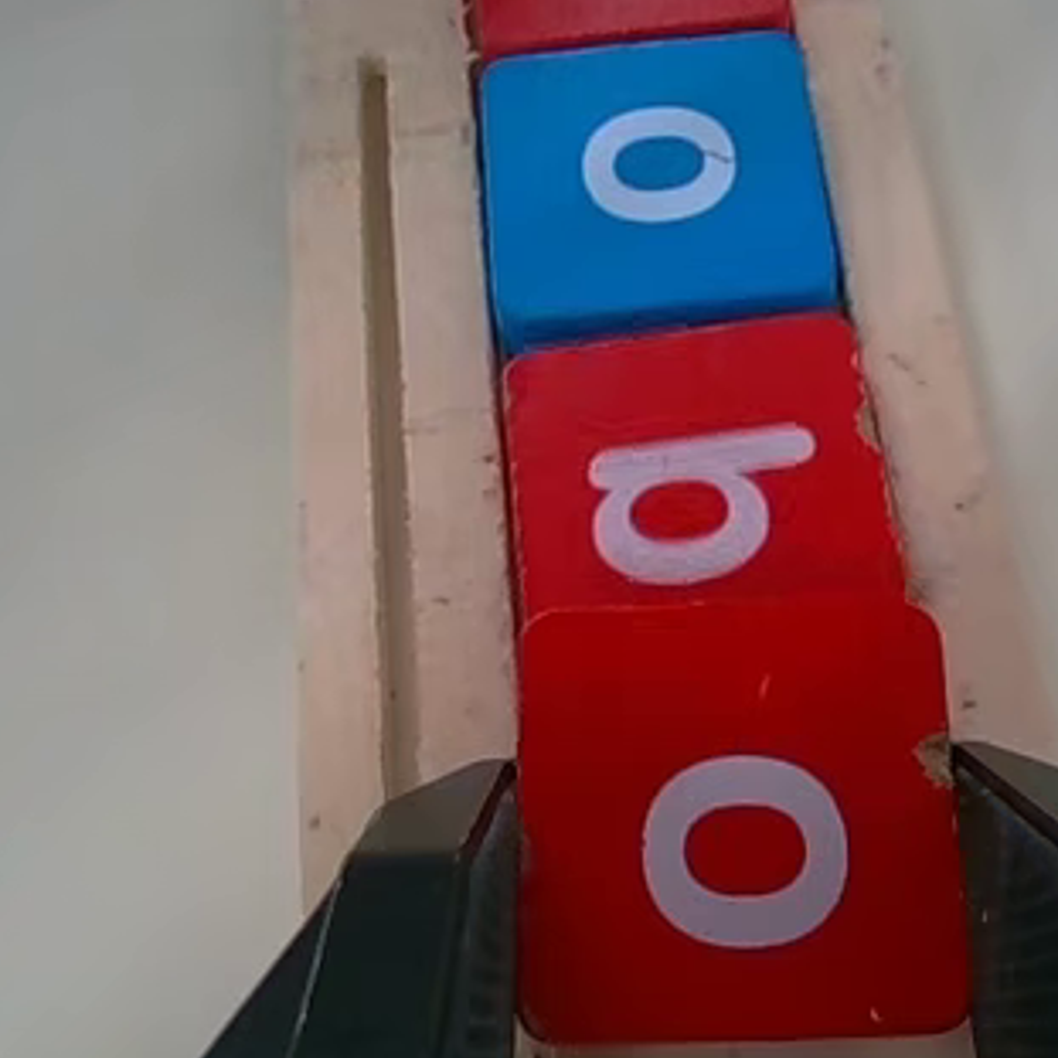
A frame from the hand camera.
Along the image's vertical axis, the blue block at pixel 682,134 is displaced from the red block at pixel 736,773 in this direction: up.
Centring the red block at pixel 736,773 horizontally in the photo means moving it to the left.
